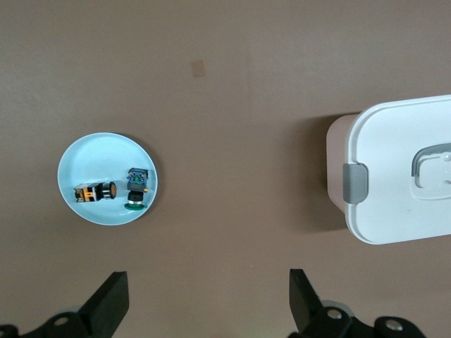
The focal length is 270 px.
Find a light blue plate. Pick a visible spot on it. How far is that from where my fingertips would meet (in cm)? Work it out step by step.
Where the fingertips would meet: at (210, 275), depth ≈ 16.4 cm
Light blue plate: at (101, 156), depth ≈ 52.4 cm
Forward = object depth − fingertip depth = 52.4 − 16.4 = 36.0 cm
Right of the fingertips ≈ -23.4 cm
Down from the fingertips ≈ -9.2 cm
Distance = √(forward² + right² + down²) = √(36.0² + (-23.4)² + (-9.2)²) = 43.9 cm
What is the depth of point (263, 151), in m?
0.56
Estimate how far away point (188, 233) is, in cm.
57.8
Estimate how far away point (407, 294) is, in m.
0.67
